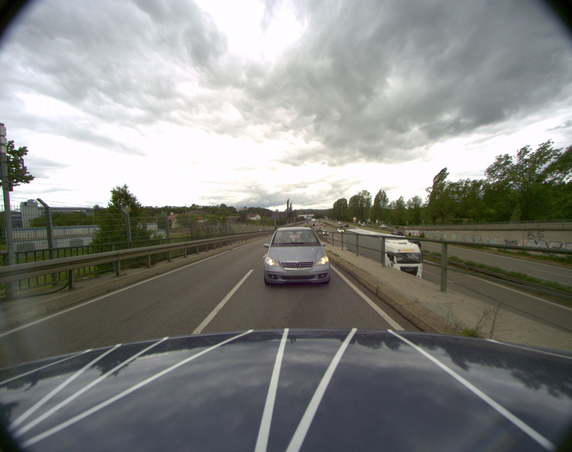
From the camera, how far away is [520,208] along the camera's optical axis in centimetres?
4316

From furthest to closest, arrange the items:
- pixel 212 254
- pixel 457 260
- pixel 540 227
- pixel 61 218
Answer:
1. pixel 540 227
2. pixel 457 260
3. pixel 212 254
4. pixel 61 218

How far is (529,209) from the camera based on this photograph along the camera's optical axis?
43.7 meters

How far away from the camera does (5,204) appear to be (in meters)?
4.22

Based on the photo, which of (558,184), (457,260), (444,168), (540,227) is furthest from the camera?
(444,168)

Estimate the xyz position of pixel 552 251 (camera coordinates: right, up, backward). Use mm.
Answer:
(34843, -3088, -26383)

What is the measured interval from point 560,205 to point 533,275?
980 inches

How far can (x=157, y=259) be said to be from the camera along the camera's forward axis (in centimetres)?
919

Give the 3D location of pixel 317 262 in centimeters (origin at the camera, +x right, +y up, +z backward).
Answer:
(77, -87, -517)

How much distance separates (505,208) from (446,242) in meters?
21.0

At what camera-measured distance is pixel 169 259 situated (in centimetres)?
884

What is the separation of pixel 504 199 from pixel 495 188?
10.2 feet

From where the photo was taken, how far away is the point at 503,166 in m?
43.5

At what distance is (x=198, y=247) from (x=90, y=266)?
6.04m

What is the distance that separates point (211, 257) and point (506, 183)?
59171mm

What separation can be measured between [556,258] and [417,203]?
2219 inches

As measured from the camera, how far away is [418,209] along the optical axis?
7869 cm

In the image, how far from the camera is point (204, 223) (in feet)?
48.2

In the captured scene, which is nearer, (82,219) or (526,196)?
(82,219)

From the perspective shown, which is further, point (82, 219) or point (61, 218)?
point (82, 219)

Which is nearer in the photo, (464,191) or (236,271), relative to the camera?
(236,271)

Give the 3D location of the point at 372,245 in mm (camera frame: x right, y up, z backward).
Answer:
(9681, -1976, -22662)

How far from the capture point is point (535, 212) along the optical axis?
42.2 metres
